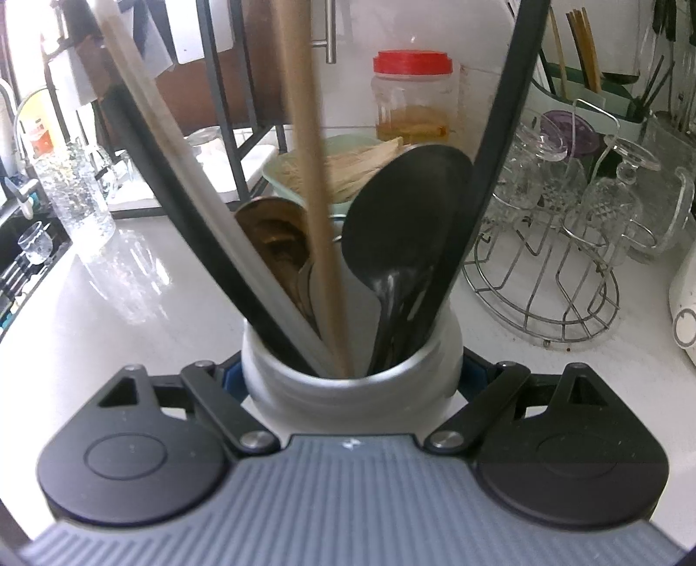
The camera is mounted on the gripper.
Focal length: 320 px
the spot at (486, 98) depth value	13 inches.
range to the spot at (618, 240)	9 inches.
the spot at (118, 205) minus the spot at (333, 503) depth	14 inches.
